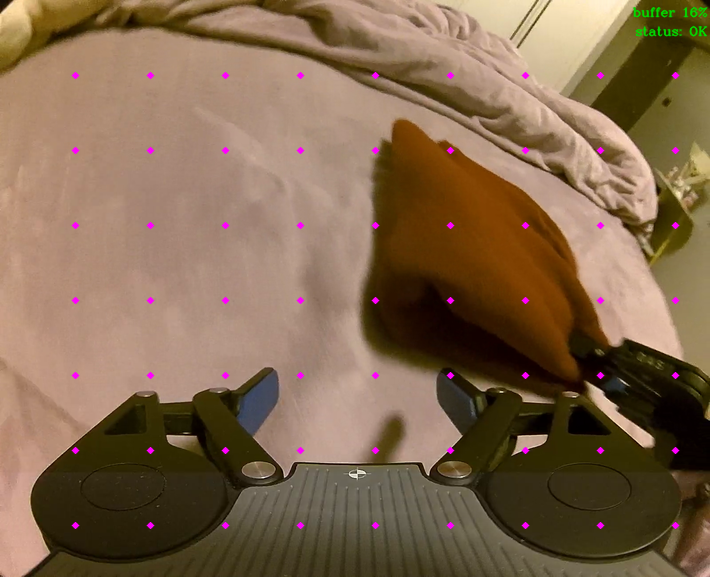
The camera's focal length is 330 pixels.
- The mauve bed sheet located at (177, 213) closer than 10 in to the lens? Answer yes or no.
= yes
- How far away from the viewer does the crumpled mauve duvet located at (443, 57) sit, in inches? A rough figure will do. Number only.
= 18
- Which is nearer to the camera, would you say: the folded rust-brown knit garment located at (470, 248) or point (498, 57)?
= folded rust-brown knit garment located at (470, 248)
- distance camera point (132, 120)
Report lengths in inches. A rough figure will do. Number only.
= 10
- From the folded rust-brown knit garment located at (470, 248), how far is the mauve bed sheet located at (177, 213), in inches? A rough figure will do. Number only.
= 8
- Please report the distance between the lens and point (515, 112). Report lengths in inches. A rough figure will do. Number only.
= 19
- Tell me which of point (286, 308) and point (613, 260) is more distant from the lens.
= point (613, 260)
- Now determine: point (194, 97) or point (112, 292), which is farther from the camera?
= point (194, 97)
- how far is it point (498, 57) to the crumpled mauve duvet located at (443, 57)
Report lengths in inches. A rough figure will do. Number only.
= 17
